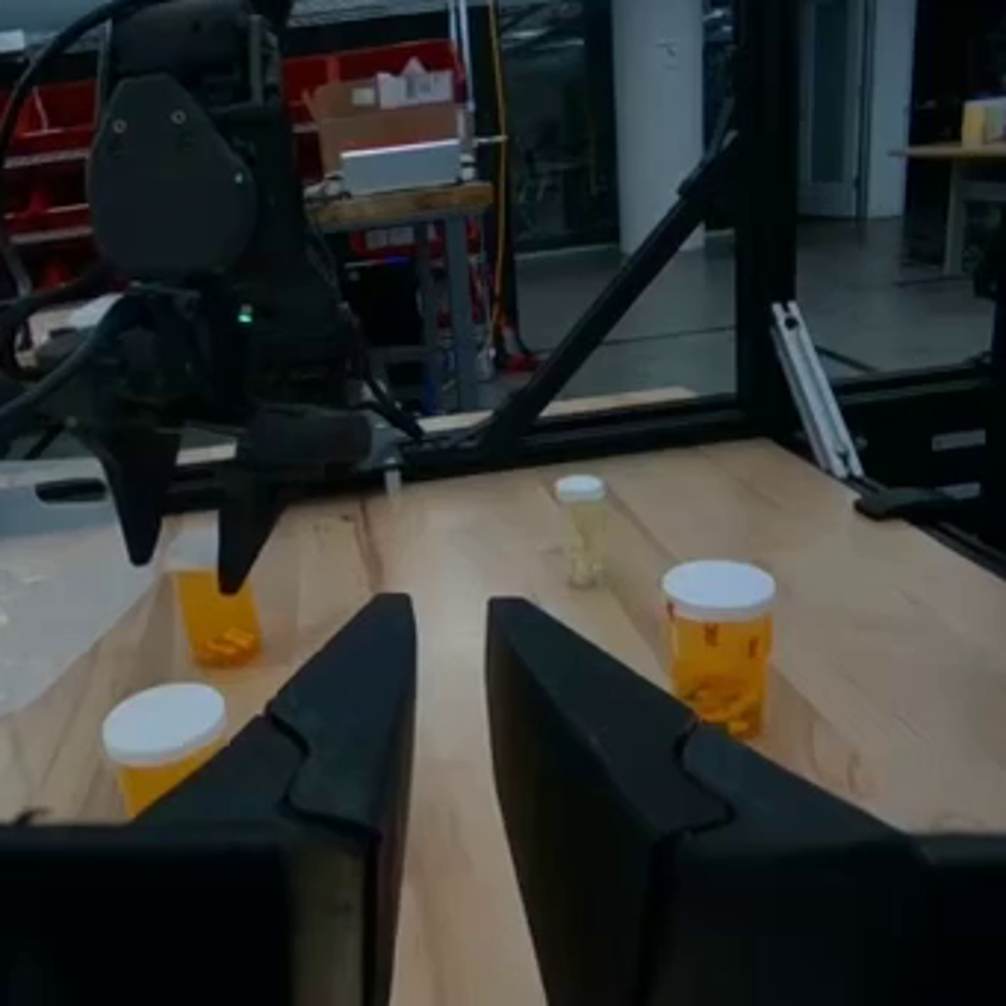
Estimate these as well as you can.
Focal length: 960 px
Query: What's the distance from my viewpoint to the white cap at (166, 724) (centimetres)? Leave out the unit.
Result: 34.7
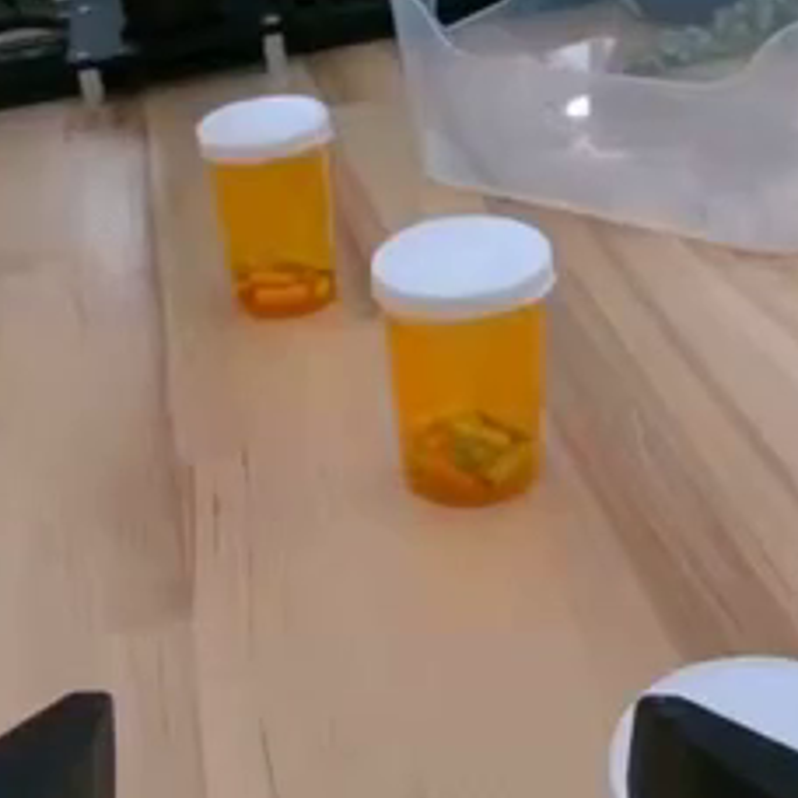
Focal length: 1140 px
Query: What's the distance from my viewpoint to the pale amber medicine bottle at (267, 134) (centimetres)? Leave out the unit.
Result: 37.3
